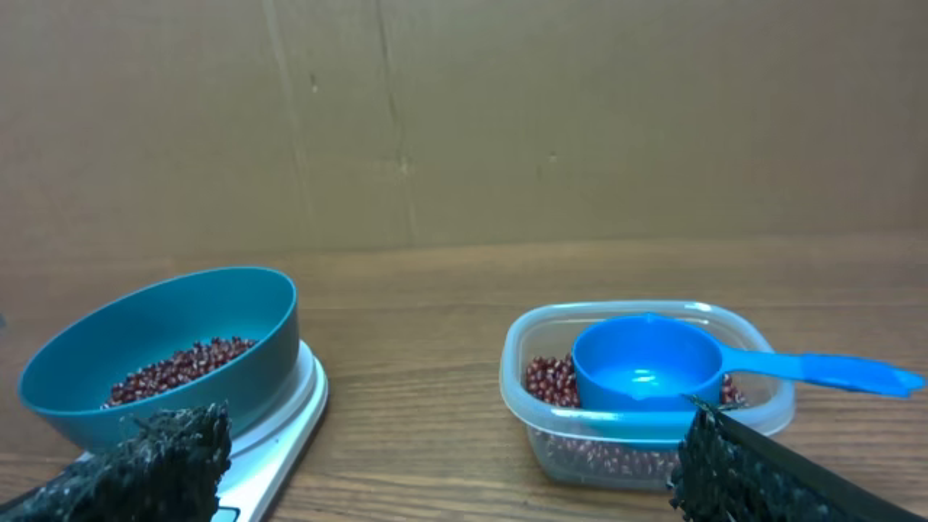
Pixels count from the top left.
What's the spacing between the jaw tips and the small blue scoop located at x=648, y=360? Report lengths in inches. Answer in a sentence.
The Euclidean distance from the gripper fingertips to the small blue scoop located at x=648, y=360 is 10.4 in.
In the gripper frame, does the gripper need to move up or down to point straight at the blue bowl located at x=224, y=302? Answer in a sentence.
In gripper coordinates, pointing straight at the blue bowl located at x=224, y=302 requires the gripper to move down.
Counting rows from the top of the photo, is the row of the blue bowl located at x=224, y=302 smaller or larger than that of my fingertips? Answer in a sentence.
The row number is smaller for the blue bowl located at x=224, y=302.
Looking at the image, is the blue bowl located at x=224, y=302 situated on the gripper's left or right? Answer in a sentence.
With respect to the fingers, the blue bowl located at x=224, y=302 is located on the left.
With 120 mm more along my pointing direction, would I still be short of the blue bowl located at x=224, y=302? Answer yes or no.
yes
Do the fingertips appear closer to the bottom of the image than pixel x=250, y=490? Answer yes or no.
No.
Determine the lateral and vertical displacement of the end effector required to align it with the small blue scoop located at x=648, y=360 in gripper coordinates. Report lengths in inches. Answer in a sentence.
The sideways and vertical offset from the gripper's axis to the small blue scoop located at x=648, y=360 is 5.1 in to the right and 5.0 in down.
